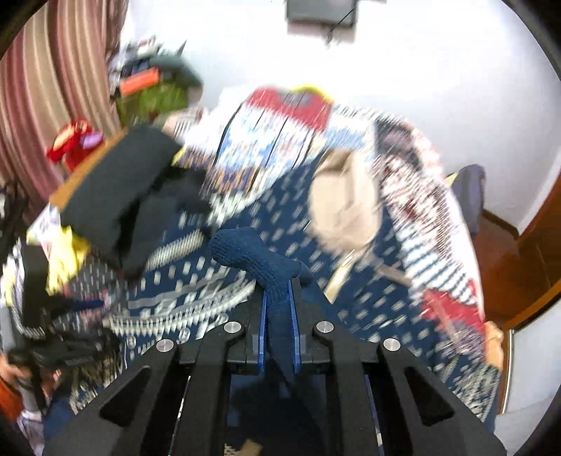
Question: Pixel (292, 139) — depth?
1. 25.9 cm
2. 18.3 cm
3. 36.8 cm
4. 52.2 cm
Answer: 4

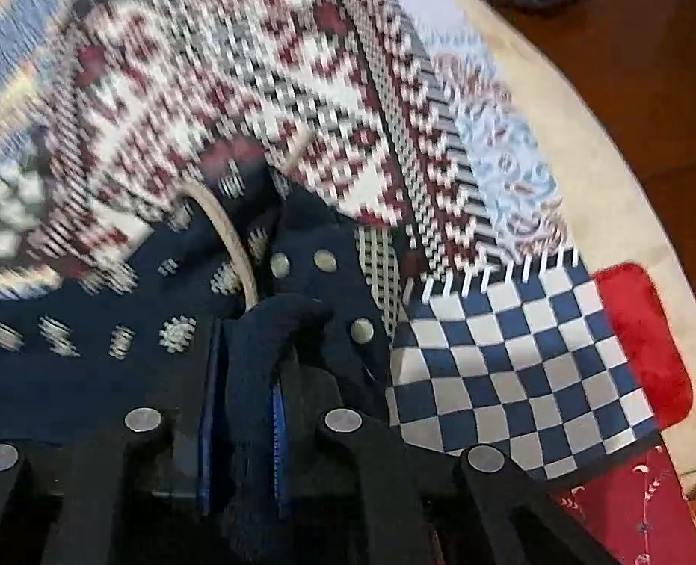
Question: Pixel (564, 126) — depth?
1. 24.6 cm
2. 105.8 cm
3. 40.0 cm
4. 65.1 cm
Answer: 1

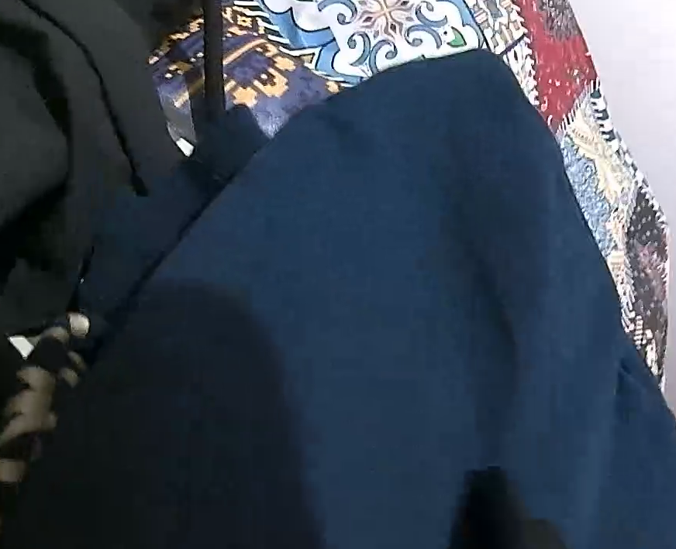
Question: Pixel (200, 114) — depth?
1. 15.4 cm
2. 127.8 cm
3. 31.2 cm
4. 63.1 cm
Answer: 1

